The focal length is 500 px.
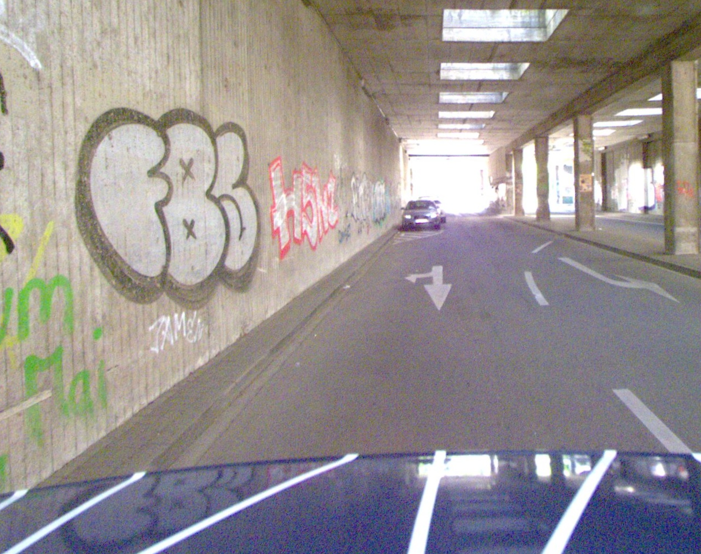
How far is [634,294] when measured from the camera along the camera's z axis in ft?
24.2

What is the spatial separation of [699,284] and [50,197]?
8642 mm

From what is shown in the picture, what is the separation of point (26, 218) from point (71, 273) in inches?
17.8

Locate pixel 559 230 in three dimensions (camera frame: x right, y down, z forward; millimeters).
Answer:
(7964, -1668, 17907)

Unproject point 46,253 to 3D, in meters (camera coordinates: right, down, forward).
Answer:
(-1.62, -0.16, 3.11)

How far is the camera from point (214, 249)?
5.08 m

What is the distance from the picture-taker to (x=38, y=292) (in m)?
3.08

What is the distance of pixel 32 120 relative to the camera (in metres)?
2.94

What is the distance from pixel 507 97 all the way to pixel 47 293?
15.6 m

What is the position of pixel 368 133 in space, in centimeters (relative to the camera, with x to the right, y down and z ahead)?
(62, -449, 1548)

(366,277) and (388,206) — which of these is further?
(388,206)

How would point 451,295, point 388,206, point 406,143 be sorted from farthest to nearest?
point 406,143 → point 388,206 → point 451,295

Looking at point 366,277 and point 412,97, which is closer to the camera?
point 366,277

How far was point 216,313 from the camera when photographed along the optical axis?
205 inches

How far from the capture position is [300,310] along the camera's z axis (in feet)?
24.9

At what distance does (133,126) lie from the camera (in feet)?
12.4

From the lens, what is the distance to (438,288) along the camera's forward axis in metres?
9.11

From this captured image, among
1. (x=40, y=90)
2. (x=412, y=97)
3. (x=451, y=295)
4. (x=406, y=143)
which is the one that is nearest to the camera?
(x=40, y=90)

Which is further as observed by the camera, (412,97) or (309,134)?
(412,97)

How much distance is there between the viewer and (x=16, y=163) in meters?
2.86

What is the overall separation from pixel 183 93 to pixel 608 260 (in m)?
9.90

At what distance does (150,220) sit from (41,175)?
3.46 ft

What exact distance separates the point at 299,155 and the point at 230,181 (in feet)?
8.96
